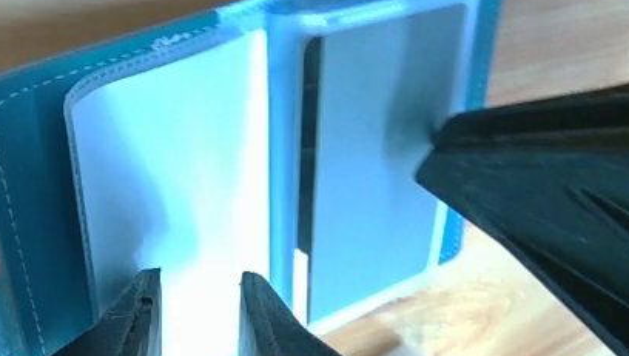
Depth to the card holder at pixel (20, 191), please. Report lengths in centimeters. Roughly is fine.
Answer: Roughly 12 cm.
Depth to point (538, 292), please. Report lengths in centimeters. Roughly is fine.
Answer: Roughly 31 cm.
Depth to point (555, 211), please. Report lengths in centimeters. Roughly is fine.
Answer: Roughly 17 cm.
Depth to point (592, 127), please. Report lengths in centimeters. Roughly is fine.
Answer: Roughly 17 cm.
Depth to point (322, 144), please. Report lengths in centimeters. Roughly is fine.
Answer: Roughly 17 cm.
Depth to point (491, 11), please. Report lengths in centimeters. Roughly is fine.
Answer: Roughly 20 cm.
